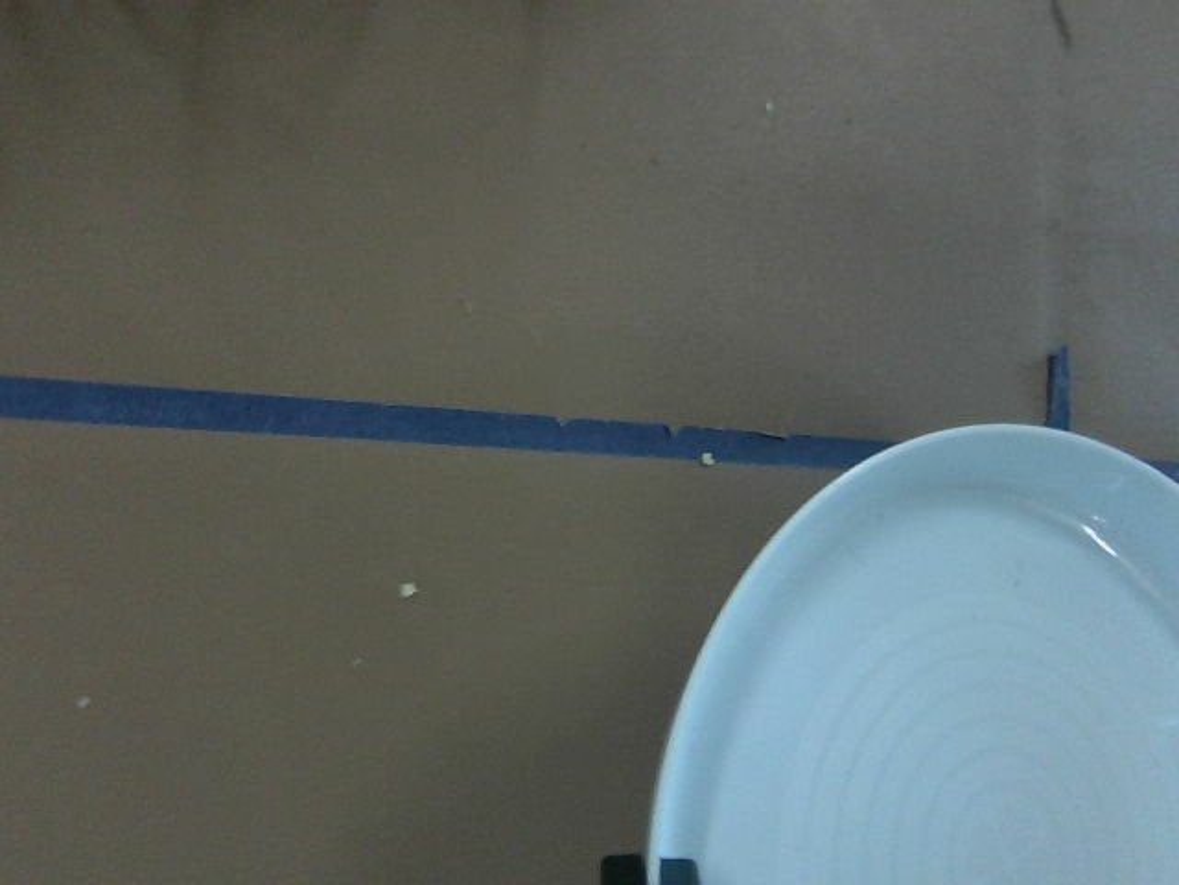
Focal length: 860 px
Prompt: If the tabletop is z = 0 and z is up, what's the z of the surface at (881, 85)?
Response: It's 0 mm up.

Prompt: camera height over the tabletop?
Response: It's 227 mm up.

